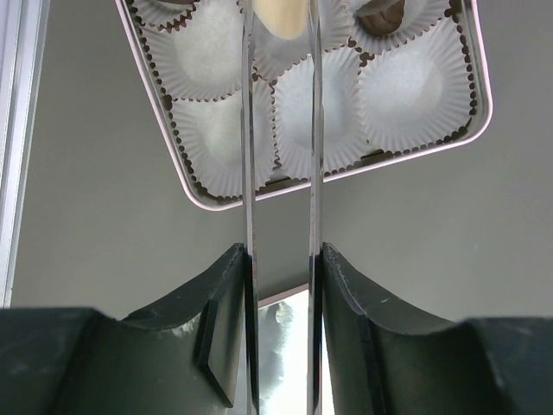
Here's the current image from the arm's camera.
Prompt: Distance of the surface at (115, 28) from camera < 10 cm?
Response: Nope

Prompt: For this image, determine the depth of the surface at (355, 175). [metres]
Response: 0.253 m

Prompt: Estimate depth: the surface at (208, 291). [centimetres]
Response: 9.2 cm

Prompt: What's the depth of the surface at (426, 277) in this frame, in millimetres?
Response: 271 mm

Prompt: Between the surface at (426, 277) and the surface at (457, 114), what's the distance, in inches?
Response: 5.2 in

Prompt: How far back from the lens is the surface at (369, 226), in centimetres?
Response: 26.3 cm

